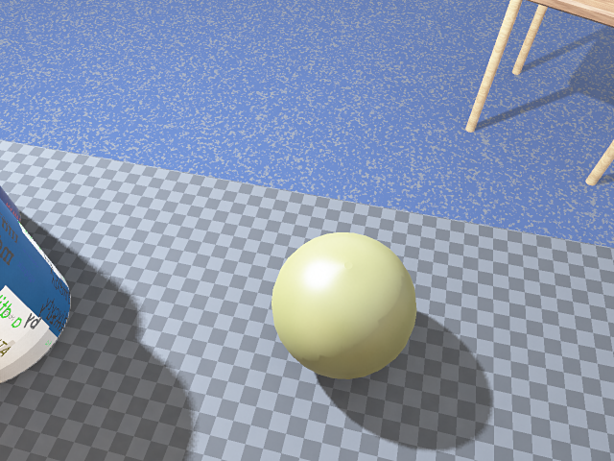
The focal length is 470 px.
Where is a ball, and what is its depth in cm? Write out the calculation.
Pixel: (343, 305)
Edge pixels: (300, 246), (387, 363)
Apparent size = √((387 - 300)² + (363 - 246)²) = 146 px
True size ≈ 6.2 cm
Distance = focal length · true size / apparent size = 470 · 6.2 / 146 = 20.0 cm
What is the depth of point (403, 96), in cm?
160.2
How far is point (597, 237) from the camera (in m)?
1.247
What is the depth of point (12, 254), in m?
0.200
